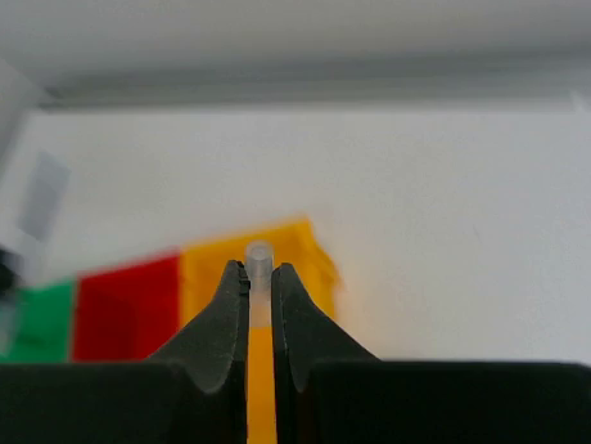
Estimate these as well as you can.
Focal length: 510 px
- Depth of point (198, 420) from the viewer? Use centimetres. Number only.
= 4.6
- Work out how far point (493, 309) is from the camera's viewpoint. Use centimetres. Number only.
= 41.4
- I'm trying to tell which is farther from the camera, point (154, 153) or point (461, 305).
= point (154, 153)
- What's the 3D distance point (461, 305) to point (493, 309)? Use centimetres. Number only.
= 2.4
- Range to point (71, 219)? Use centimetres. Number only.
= 64.5
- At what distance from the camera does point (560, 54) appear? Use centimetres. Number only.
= 46.8
